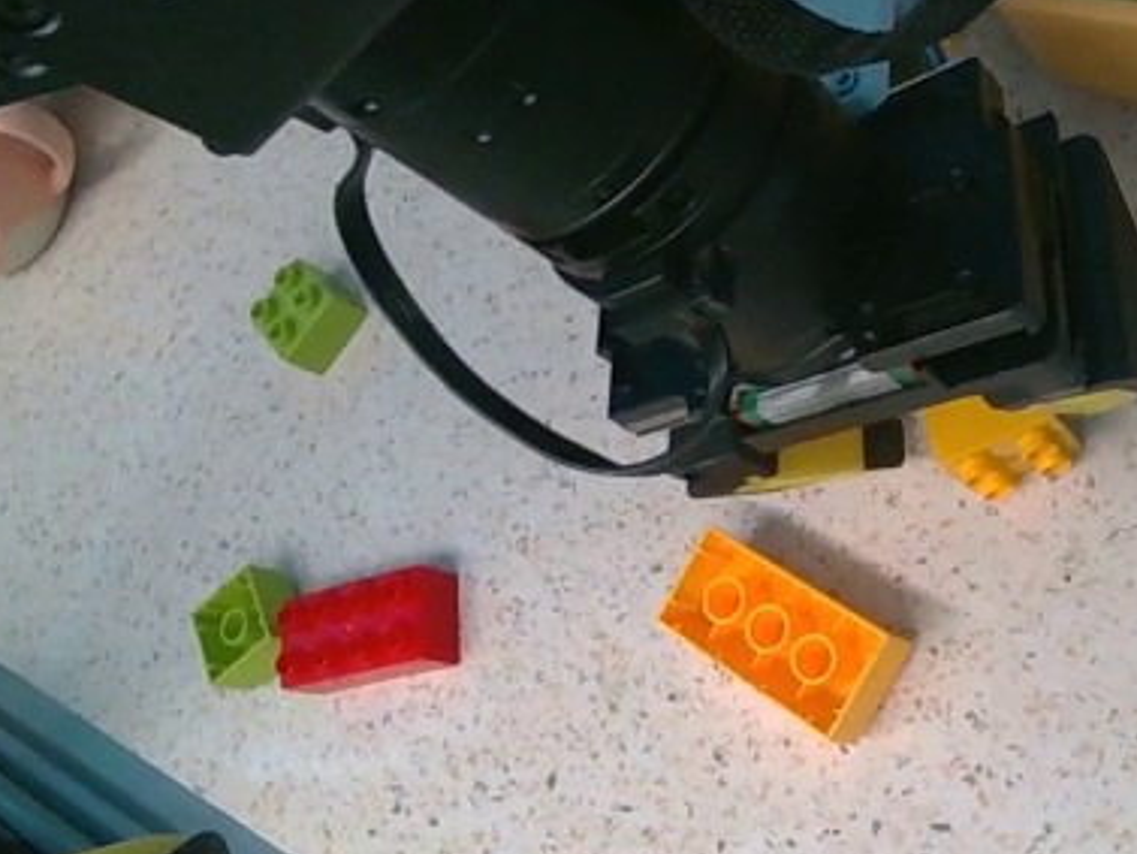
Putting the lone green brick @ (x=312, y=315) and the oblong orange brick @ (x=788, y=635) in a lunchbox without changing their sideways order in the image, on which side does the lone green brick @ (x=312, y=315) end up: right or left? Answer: left
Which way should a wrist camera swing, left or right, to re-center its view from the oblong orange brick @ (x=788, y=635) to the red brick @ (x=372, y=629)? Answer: left
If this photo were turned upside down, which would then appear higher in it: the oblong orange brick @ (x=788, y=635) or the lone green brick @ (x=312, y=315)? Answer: the oblong orange brick
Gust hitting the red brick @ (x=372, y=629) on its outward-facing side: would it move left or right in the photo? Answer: right
